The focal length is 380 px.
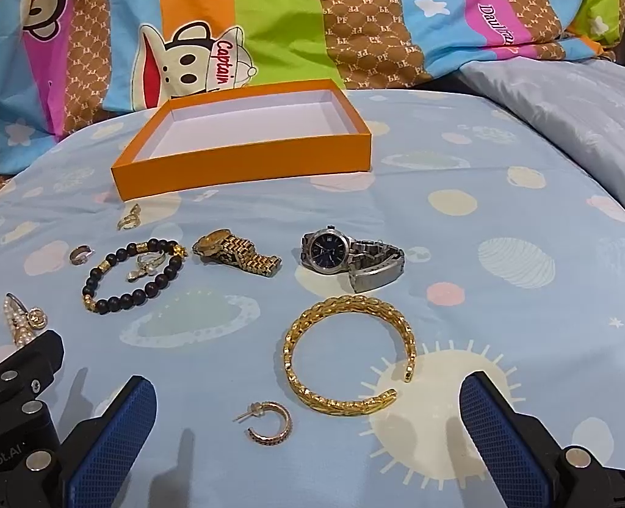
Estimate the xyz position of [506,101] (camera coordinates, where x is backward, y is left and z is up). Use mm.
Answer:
(-416, -250, 201)

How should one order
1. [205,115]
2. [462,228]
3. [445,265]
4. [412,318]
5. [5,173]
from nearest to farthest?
[412,318]
[445,265]
[462,228]
[205,115]
[5,173]

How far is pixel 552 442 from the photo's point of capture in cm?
6.7

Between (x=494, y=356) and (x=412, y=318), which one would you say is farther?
(x=412, y=318)

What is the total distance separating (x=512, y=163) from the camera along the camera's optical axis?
300 millimetres

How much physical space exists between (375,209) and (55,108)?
2.231ft

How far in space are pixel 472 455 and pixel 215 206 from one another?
22.3cm

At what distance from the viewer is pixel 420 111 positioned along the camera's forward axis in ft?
1.357

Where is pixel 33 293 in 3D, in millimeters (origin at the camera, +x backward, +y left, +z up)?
(-210, 193, -24)

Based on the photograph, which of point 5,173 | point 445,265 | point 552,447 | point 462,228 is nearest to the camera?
point 552,447

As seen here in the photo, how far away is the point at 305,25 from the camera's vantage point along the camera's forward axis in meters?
0.556

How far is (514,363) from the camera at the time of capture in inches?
5.80

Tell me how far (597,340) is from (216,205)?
256 millimetres

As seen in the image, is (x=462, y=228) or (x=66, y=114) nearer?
(x=462, y=228)

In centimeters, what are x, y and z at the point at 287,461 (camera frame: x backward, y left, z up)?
(-12.5, 0.9, -7.6)

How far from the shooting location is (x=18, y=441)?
2.93 inches

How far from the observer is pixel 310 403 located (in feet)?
0.466

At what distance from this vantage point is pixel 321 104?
1.437ft

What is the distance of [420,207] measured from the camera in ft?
0.817

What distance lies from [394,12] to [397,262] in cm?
57.0

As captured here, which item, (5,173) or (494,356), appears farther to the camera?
(5,173)

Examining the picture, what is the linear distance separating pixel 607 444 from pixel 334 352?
5.23 inches

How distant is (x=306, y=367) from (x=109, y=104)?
61.8cm
